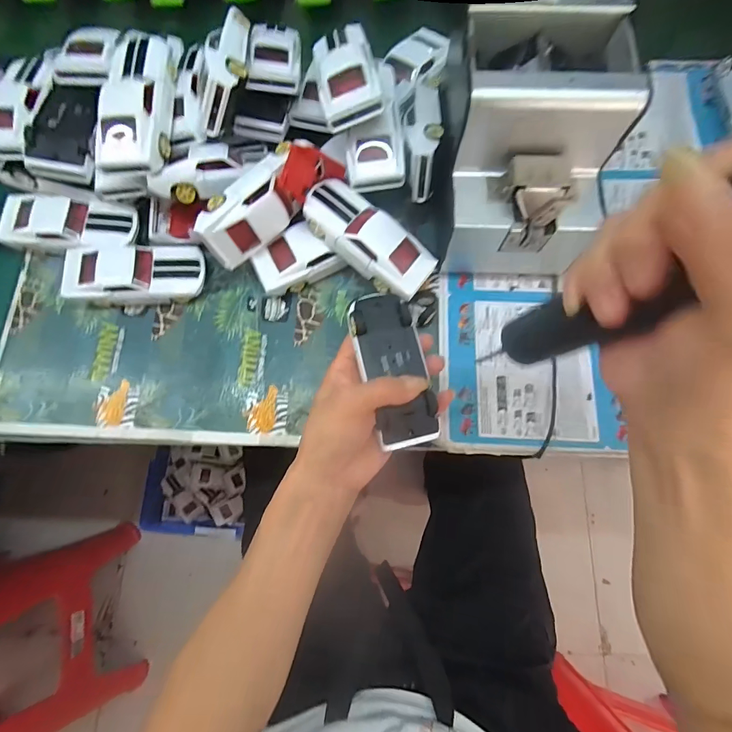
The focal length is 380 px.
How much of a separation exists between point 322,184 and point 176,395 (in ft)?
0.786

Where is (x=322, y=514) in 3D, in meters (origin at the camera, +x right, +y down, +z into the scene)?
(-0.033, 0.112, 0.291)

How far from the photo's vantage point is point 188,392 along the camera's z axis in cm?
36.4

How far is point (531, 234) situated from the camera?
0.322 m

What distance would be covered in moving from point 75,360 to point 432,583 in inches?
19.07

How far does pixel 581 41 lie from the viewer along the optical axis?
0.304 m

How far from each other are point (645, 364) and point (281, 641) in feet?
1.010

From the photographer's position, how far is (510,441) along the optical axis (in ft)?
1.143

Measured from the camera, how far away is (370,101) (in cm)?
32.4

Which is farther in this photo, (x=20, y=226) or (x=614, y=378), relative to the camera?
(x=20, y=226)

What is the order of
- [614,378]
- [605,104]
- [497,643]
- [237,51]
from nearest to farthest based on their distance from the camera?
[614,378], [605,104], [237,51], [497,643]

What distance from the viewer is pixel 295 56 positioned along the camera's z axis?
376 millimetres

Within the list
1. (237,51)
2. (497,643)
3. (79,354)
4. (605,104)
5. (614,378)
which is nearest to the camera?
(614,378)

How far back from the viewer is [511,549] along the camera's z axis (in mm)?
487

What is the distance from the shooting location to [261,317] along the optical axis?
382 mm

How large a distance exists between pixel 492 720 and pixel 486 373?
1.125 ft

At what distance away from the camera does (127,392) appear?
0.365 m

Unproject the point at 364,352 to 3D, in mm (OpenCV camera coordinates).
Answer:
(-1, -11, 311)

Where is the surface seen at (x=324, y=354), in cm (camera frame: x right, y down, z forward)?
(-4.1, -1.2, 37.3)

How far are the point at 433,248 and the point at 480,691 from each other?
462 mm

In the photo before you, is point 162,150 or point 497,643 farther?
point 497,643

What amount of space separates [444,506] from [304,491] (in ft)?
1.057

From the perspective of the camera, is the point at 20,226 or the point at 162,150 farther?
the point at 20,226
